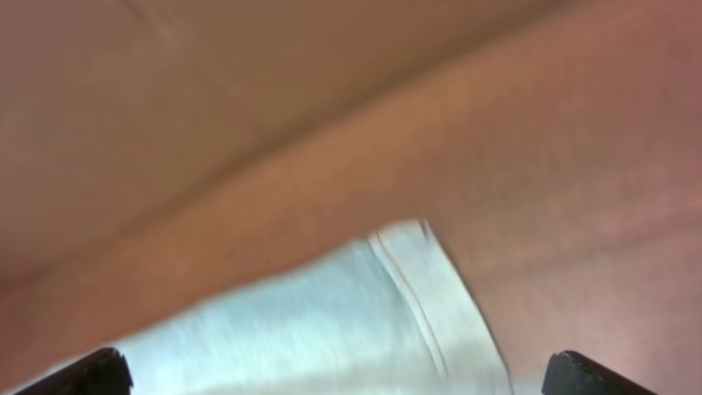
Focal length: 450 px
the depth at the spot at (311, 364)?
The depth is 282 millimetres.

Depth order question: does the point at (503, 196) come after the point at (311, 102) going away from the camera? True or false?
false

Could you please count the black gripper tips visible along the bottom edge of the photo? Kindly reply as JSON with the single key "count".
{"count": 2}

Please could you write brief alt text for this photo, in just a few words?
Pale blue fabric on a brown surface, blurred

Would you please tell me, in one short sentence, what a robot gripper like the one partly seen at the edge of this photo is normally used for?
It is normally used for grasping and holding objects.

Give me the range from the camera to the point at (602, 129).
Approximately 266 millimetres.

